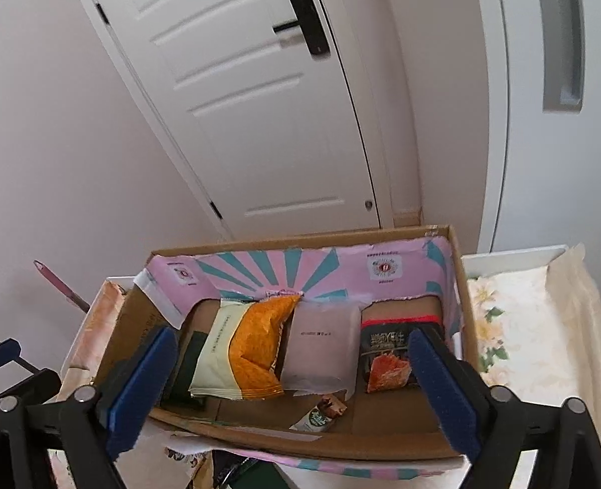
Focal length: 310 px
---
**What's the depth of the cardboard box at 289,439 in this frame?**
158mm

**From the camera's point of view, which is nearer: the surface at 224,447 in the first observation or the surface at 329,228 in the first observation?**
the surface at 224,447 in the first observation

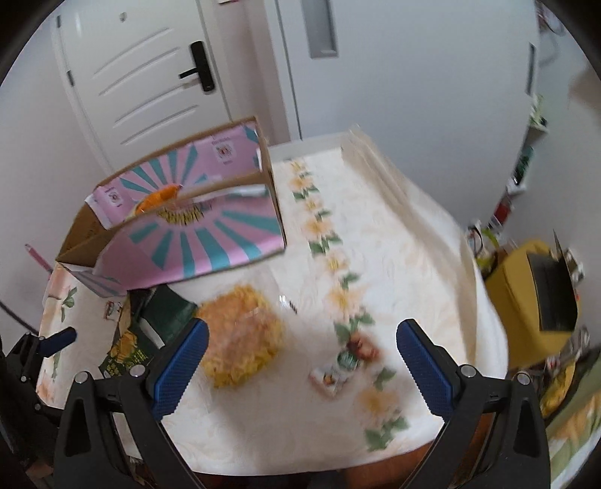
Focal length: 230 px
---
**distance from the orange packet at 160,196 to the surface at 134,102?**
993mm

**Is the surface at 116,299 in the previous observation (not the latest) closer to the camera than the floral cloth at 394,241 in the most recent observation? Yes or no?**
no

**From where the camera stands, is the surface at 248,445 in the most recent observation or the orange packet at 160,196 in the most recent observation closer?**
the surface at 248,445 in the most recent observation

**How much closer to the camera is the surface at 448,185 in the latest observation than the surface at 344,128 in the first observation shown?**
508mm

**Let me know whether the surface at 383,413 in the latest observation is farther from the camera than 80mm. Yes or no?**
yes

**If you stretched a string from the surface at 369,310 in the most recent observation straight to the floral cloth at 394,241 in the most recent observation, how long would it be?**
88mm

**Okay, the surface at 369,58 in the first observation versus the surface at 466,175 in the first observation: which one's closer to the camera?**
the surface at 466,175 in the first observation

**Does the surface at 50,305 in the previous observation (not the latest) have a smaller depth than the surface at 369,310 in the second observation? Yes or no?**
no

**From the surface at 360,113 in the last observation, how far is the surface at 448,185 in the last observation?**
365mm

